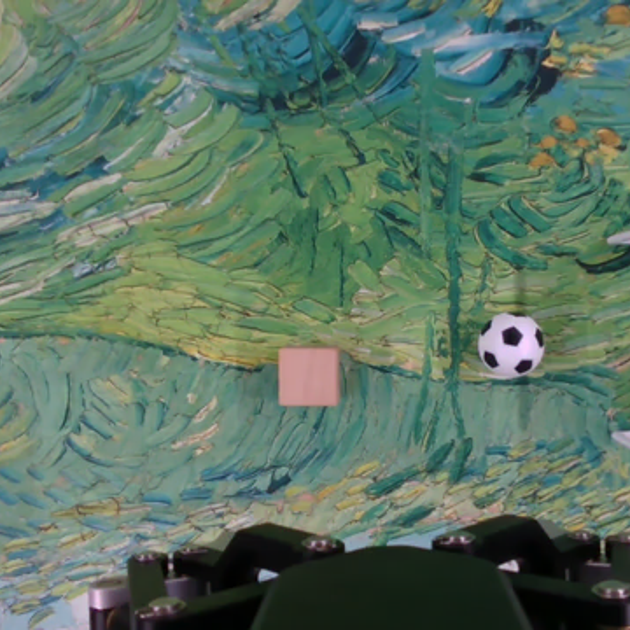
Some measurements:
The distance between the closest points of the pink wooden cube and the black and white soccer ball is 0.075 m.
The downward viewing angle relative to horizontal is 85°.
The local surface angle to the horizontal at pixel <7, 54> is 0°.
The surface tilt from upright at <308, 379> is 89°.
